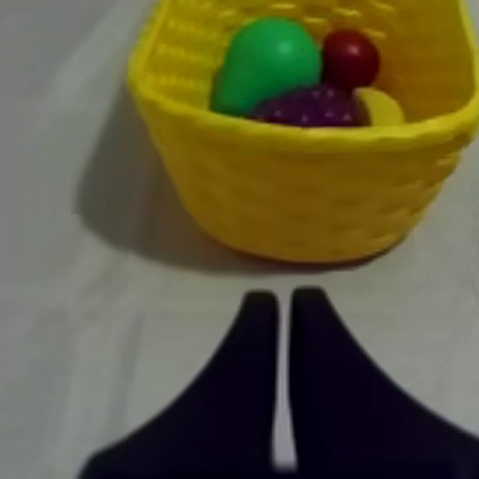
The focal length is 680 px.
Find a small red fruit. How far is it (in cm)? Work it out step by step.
Pixel: (348, 50)
Edge pixels: (322, 58), (380, 61)
Size in pixels = sqrt((380 - 322)^2 + (61 - 58)^2) = 58 px
True size: about 4.2 cm
Depth = focal length * true size / size in pixels = 680 * 4.2 / 58 = 49.2 cm
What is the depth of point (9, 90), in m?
0.54
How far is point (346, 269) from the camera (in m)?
0.39
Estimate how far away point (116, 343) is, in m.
0.35
